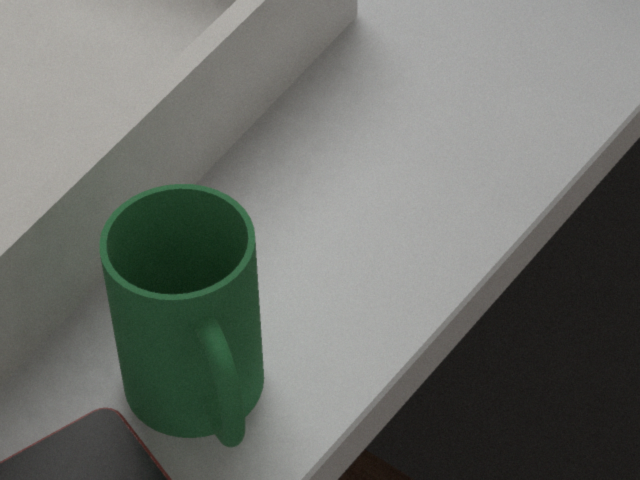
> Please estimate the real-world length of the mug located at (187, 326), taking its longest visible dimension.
0.118m
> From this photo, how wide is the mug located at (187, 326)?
0.064m
